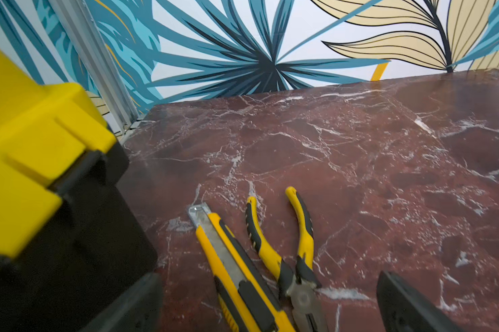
fingertip move to the yellow utility knife seen at (243,285)	2 cm to the left / 7 cm down / 5 cm forward.
the yellow toolbox seen at (16,161) position wrt fingertips	10 cm to the left / 5 cm up / 2 cm forward.
